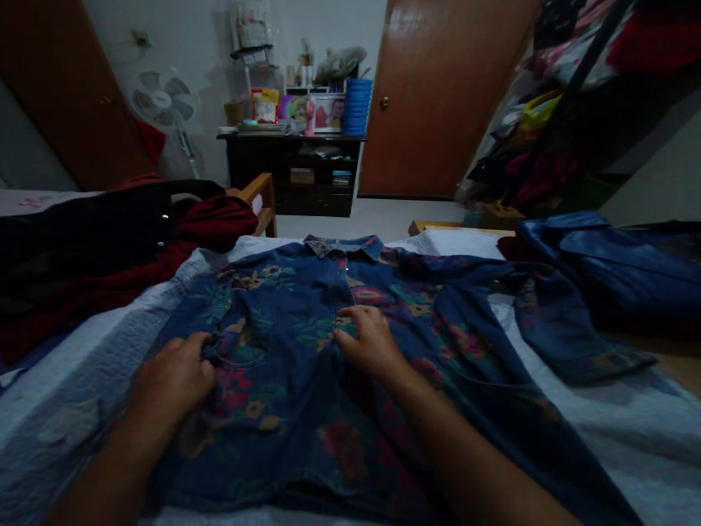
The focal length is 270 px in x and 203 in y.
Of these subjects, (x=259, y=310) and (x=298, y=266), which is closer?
(x=259, y=310)

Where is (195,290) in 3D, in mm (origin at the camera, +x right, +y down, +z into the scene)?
(-291, 69, 462)

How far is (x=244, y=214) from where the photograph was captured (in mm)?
539

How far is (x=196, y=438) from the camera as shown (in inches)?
11.84

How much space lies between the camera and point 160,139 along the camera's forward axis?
1.963 meters

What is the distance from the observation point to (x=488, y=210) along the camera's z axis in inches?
47.87

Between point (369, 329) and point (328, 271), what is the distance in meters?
0.294

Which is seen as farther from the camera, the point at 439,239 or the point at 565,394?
the point at 439,239

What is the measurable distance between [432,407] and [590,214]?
23.03 inches

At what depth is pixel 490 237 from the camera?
2.533 feet

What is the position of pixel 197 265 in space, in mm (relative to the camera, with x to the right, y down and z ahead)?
(-300, 8, 482)

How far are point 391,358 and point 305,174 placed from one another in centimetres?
180.9

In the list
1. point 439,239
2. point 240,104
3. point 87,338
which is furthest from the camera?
point 240,104

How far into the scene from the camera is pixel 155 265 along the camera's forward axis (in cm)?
39.1

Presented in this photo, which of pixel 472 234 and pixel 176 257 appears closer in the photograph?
pixel 176 257

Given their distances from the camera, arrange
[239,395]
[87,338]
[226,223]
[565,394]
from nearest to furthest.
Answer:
[87,338] → [239,395] → [565,394] → [226,223]

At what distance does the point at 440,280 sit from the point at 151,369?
20.13 inches

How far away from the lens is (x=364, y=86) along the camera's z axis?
137.1 centimetres

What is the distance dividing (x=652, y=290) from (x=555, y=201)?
1.415 m

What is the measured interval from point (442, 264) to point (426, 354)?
0.776 ft

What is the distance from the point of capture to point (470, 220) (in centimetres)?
122.6

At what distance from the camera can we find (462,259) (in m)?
0.576

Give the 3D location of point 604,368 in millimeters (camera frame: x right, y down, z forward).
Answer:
(317, 178, 397)
